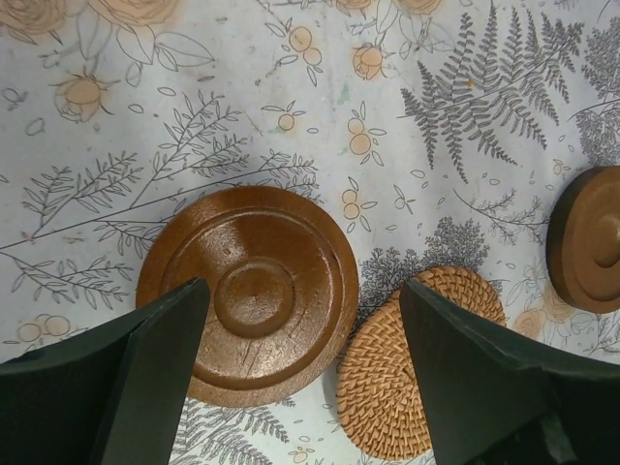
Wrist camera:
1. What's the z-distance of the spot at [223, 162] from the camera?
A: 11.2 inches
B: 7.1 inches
B
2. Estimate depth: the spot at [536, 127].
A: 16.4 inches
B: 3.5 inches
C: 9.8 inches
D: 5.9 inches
C
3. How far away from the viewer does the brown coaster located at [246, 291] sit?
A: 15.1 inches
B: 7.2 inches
B
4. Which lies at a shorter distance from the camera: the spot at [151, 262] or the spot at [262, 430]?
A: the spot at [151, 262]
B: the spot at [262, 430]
A
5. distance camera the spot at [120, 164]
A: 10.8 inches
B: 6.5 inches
B
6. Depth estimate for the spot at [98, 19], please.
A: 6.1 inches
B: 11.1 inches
A
